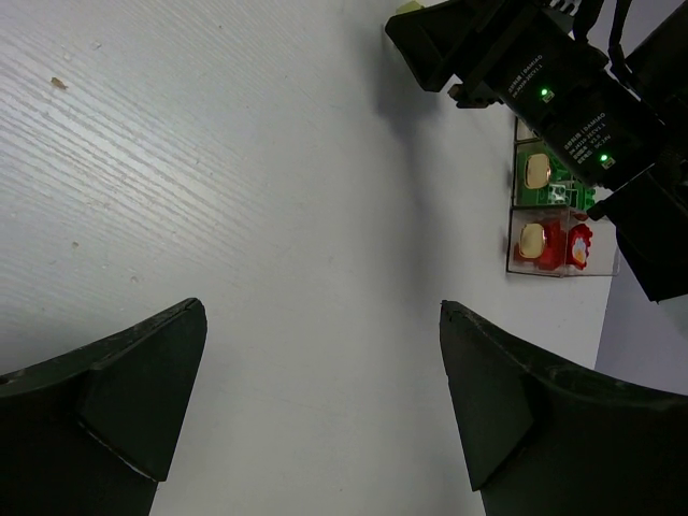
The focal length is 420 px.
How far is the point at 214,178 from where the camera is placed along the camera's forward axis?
263 mm

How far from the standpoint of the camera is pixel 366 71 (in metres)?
0.341

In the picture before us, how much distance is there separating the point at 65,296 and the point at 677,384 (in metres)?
0.884

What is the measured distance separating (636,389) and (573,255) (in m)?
0.557

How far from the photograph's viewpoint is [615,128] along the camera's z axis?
25.3cm

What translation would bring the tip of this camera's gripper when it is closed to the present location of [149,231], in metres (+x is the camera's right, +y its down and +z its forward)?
(-0.100, -0.034, 0.089)

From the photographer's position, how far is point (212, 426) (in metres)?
0.271

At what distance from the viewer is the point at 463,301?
1.485 ft

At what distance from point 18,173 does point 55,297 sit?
0.062 m

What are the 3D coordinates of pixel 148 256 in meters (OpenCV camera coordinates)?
(-0.107, -0.003, 0.240)

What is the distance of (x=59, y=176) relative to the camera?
0.209m

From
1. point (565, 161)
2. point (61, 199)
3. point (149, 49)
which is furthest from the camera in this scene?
point (565, 161)

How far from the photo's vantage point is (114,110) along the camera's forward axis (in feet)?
0.733

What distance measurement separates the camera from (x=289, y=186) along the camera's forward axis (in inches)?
11.77

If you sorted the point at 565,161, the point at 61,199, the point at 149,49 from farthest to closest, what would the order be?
the point at 565,161 → the point at 149,49 → the point at 61,199

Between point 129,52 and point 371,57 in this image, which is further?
point 371,57

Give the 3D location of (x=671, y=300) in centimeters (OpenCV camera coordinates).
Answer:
(20.5, 2.4, 25.4)

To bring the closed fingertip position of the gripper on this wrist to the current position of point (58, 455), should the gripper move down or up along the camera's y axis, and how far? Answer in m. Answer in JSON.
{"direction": "down", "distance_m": 0.017}

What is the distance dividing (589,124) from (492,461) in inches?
9.63

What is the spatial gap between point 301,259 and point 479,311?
25.7 centimetres

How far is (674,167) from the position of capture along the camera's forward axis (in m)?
0.237

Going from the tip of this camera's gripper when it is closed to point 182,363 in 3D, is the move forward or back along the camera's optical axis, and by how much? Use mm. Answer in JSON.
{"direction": "back", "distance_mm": 21}

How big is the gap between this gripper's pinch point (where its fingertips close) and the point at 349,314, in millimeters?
197

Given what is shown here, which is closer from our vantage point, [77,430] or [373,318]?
[77,430]

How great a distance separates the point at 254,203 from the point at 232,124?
5.2 centimetres

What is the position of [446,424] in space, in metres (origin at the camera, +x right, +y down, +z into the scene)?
(0.117, 0.172, 0.445)

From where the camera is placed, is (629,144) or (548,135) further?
(548,135)
